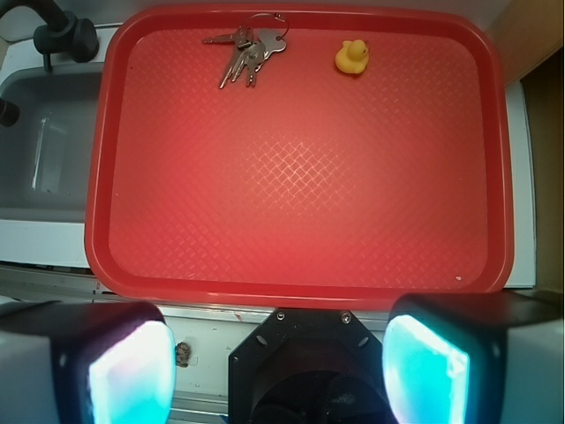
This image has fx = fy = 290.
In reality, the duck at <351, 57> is 3.2cm wide.
